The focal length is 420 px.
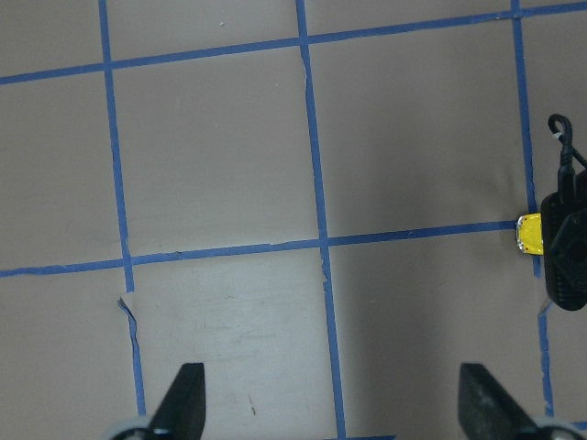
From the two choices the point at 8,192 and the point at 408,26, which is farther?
the point at 8,192

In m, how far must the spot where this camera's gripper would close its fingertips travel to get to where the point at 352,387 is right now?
0.375

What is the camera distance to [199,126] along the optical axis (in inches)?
20.06

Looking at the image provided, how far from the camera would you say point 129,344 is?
1.711 ft

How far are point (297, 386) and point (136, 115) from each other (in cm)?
38.0

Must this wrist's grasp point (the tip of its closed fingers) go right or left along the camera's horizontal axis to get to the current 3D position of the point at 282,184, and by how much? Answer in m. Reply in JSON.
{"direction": "left", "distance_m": 0.029}

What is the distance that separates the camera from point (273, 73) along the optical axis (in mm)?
502

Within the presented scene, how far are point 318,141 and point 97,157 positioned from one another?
0.271 meters

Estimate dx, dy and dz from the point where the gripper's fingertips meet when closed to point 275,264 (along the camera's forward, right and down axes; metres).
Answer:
(0.346, -0.038, -0.004)

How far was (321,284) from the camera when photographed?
0.503 metres

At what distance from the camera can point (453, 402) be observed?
19.49 inches

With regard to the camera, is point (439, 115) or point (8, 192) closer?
point (439, 115)

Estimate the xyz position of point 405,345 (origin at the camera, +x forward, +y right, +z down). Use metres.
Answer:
(0.498, 0.127, 0.148)

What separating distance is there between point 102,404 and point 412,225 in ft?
1.440

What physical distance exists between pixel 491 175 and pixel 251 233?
0.938ft

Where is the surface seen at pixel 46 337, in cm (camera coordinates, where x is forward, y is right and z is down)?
(52.9, -31.4, 14.8)

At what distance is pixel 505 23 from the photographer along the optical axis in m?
0.483

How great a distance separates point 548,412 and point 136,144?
0.580 metres

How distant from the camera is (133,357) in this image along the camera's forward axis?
20.54 inches

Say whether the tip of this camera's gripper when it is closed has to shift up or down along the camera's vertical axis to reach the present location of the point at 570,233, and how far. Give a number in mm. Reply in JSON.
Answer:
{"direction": "up", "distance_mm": 48}

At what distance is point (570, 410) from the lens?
486 millimetres

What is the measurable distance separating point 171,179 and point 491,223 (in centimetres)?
38.0

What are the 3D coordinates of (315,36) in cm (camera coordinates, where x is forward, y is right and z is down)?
(49.8, 2.0, -21.5)

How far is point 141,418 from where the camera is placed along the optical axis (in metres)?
0.519
